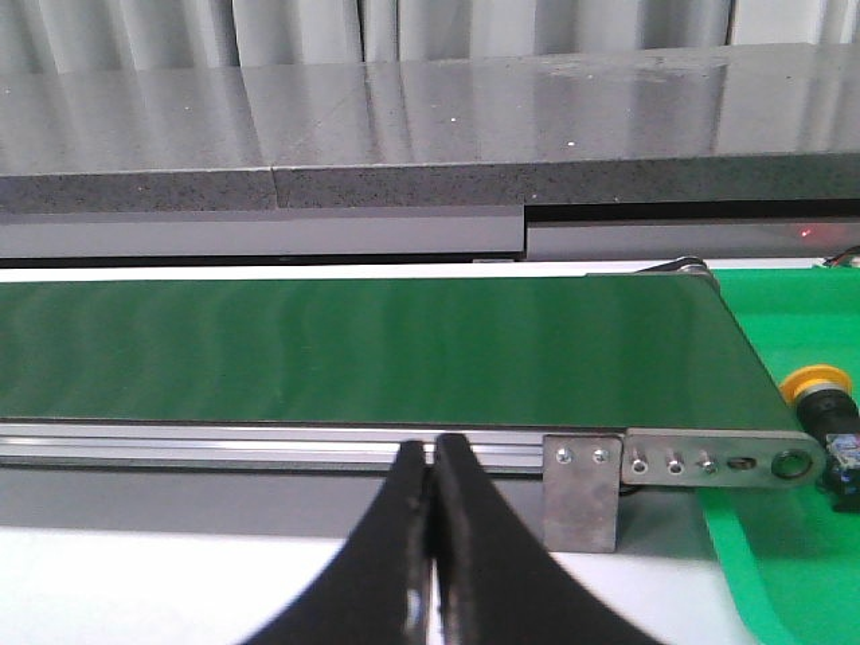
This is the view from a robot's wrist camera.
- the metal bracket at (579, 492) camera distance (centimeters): 30
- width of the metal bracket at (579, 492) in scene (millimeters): 33
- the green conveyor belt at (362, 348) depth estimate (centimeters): 36
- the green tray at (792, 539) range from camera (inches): 12
